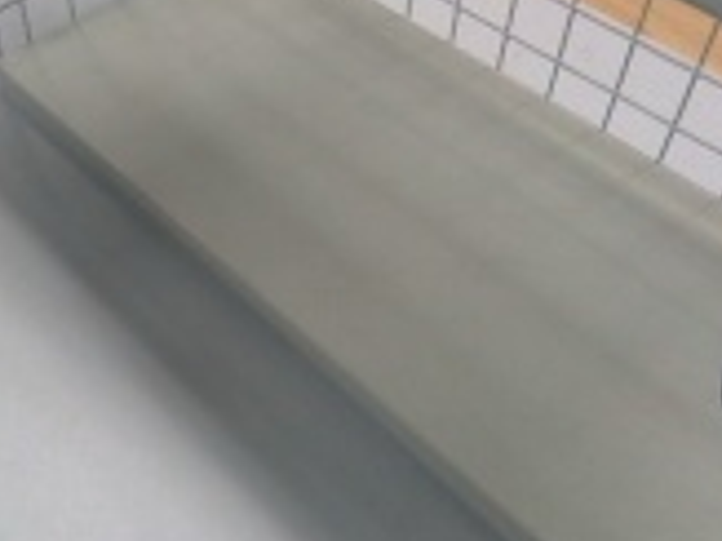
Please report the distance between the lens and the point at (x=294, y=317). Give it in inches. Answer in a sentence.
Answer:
The point at (x=294, y=317) is at a depth of 12.8 inches.
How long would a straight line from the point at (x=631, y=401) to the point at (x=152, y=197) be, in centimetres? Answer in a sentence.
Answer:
The point at (x=631, y=401) and the point at (x=152, y=197) are 17.8 centimetres apart.
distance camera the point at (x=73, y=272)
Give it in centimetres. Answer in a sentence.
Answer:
Relative to the camera, the point at (x=73, y=272) sits at a depth of 34.8 centimetres.
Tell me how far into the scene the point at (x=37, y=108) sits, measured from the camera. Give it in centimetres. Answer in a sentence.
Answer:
The range from the camera to the point at (x=37, y=108) is 38.5 centimetres.
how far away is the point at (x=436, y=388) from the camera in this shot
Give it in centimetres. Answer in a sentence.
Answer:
The camera is separated from the point at (x=436, y=388) by 31.4 centimetres.
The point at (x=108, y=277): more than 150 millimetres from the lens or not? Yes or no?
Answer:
Yes
